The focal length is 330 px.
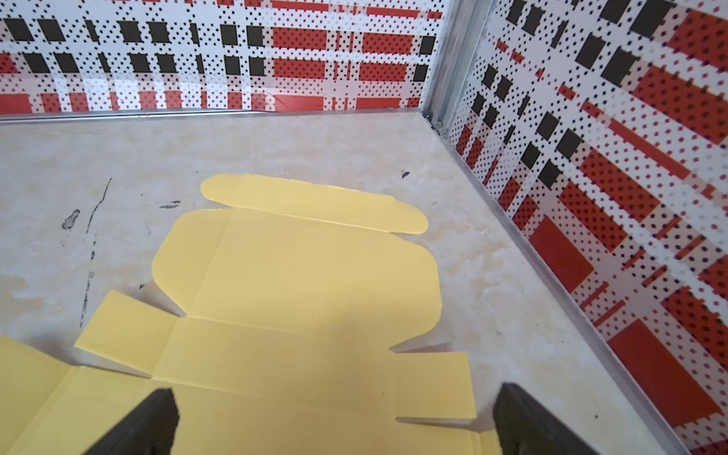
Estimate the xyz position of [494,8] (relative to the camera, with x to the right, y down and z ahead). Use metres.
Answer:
(0.152, -0.243, 0.400)

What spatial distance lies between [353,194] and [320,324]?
0.439ft

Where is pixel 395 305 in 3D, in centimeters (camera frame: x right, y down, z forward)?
(2.2, 5.4, 24.9)

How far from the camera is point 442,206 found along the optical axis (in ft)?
1.086

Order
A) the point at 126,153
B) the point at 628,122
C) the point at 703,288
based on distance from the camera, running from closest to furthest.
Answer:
the point at 703,288 < the point at 628,122 < the point at 126,153

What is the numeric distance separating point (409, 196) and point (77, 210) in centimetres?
29.8

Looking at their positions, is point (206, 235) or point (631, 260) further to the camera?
point (631, 260)

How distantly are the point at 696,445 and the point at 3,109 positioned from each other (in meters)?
0.731

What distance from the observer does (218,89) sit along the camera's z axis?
16.31 inches

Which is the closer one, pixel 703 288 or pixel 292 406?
pixel 292 406

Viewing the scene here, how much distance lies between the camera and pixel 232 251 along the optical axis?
0.254 metres

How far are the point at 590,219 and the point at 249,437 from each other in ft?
1.060

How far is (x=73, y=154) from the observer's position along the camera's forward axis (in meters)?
0.295

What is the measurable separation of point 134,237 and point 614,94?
406 mm

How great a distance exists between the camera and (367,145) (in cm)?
38.1

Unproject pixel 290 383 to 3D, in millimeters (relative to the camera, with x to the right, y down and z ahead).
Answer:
(-45, 89, 199)

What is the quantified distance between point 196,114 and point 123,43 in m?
0.103

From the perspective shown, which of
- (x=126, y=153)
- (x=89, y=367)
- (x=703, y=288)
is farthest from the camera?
(x=126, y=153)

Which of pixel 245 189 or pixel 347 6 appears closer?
pixel 245 189

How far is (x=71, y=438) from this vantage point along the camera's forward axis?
6.34 inches

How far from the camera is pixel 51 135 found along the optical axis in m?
0.308

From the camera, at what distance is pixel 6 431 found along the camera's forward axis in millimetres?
155

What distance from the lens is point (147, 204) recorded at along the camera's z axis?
0.271m
